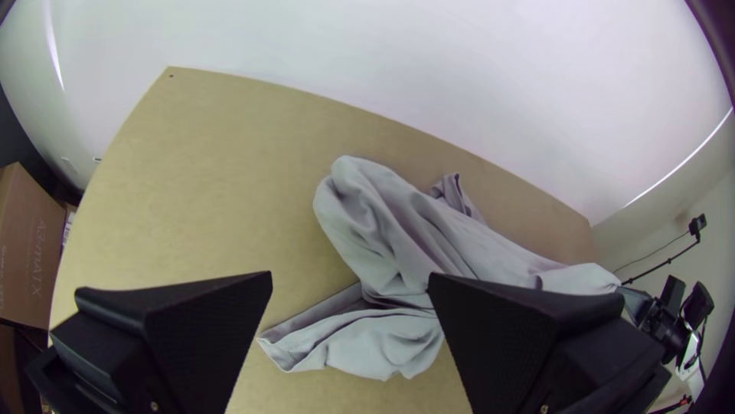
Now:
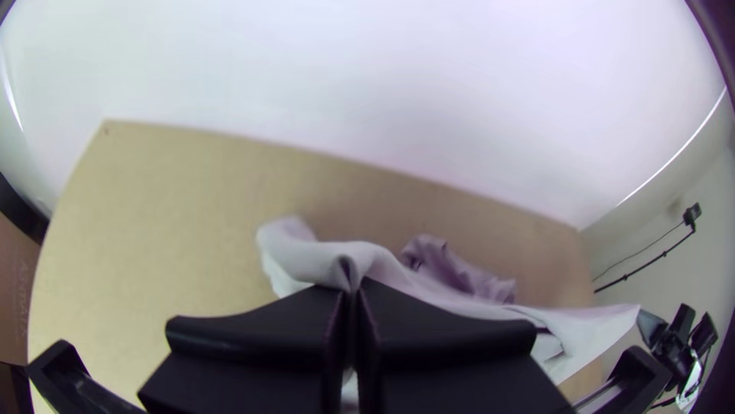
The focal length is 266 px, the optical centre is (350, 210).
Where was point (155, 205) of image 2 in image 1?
[228, 140]
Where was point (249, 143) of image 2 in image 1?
[316, 101]
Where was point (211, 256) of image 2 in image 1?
[286, 188]
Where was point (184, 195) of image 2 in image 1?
[259, 135]
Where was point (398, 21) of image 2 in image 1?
[458, 14]
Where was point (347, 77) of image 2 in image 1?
[412, 53]
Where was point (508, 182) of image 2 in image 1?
[532, 164]
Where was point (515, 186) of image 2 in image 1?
[537, 169]
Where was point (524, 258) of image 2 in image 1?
[543, 233]
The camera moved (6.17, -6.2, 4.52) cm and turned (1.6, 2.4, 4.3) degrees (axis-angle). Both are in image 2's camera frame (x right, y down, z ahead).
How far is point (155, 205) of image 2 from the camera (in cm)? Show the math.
Match in image 1: (228, 140)
Lens distortion: too large to triangulate
Depth ≈ 25.8 cm
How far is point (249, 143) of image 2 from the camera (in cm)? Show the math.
Match in image 1: (316, 101)
Lens distortion: too large to triangulate
Depth ≈ 35.0 cm
